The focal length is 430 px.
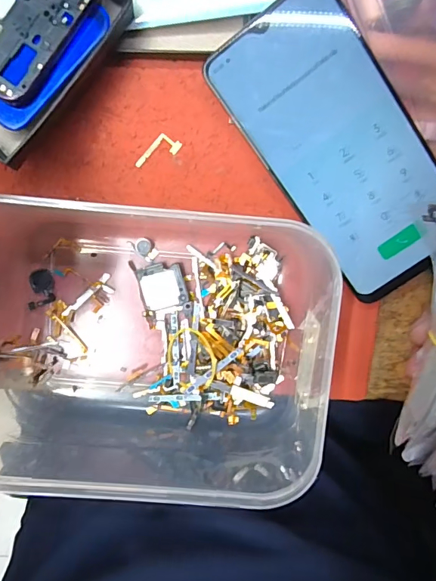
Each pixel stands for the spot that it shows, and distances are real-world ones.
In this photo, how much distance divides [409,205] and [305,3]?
11.0cm

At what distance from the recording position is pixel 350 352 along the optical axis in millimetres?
255

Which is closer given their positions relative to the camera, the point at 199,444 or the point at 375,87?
the point at 375,87

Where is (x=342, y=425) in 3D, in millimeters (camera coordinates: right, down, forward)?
(98, 106, 333)

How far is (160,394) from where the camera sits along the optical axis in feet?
0.825

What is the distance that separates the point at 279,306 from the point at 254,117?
0.330 feet

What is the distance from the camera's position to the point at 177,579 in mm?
239

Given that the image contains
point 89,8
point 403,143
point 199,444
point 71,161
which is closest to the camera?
point 89,8

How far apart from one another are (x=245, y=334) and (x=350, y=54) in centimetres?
15.2

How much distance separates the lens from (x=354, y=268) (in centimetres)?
23.1

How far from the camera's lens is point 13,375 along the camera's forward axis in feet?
0.853

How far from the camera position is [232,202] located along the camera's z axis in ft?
0.777

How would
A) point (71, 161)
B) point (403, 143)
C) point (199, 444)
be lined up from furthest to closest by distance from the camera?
point (199, 444) > point (71, 161) > point (403, 143)

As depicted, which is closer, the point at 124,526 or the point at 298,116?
the point at 298,116

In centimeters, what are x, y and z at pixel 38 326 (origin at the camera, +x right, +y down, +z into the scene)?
(-10.3, 2.0, 24.8)

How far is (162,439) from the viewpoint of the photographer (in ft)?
0.844

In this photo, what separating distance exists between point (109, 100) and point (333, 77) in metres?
0.116

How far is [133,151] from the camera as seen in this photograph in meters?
0.232

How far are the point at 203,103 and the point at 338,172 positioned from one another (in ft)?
0.266

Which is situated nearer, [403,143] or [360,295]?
[403,143]

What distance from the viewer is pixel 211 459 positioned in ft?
0.839

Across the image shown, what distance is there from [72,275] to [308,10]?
181mm

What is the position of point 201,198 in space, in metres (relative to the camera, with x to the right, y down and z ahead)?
(-0.009, -0.051, 0.236)
